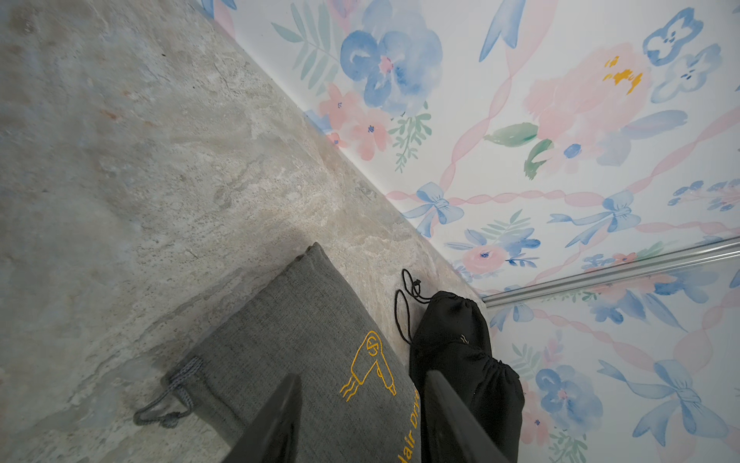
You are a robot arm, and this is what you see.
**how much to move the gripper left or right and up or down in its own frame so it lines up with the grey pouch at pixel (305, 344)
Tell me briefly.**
Shift 54 mm to the left and 100 mm down.

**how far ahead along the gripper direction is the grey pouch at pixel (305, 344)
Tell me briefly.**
106 mm or so.

